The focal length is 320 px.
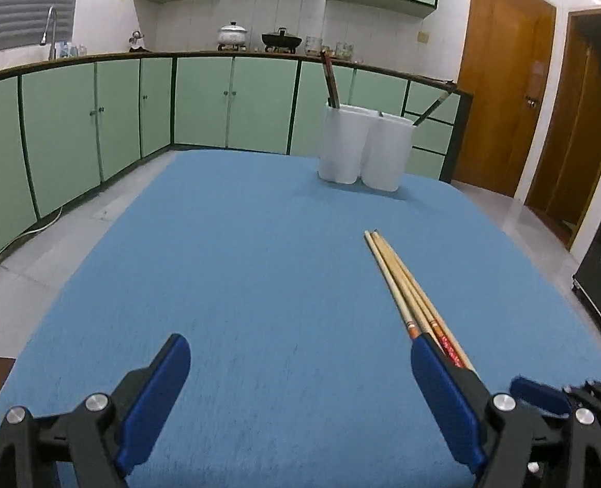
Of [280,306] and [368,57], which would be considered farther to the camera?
[368,57]

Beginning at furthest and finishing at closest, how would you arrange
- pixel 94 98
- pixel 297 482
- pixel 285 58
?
pixel 285 58
pixel 94 98
pixel 297 482

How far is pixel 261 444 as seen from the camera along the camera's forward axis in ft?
0.498

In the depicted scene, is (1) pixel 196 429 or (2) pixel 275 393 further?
(2) pixel 275 393

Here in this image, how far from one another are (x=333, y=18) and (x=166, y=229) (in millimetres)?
2589

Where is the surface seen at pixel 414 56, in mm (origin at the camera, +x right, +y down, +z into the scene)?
(931, -1561, 2171)

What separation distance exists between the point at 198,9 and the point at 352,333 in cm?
305.2

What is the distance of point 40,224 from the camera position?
1.154 meters

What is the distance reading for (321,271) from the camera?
0.302 metres

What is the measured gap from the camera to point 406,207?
1.564ft

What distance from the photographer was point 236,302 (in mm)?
251

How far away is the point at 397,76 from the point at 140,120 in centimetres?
171.3

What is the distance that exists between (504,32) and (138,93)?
2.929 metres

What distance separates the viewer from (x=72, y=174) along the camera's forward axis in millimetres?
1278

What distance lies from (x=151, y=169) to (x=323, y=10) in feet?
6.070

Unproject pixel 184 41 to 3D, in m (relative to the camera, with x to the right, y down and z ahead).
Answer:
(-1.051, -1.853, 2.324)

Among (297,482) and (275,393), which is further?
(275,393)

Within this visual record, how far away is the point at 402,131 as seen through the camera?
1.510 feet

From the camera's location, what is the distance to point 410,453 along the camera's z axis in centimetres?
15.3

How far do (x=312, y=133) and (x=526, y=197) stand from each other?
83.70 inches

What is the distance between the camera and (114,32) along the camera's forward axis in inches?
68.62

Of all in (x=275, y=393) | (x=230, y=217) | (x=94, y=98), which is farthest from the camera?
(x=94, y=98)

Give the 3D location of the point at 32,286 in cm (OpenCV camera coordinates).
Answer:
(-98.3, 14.4, 84.6)
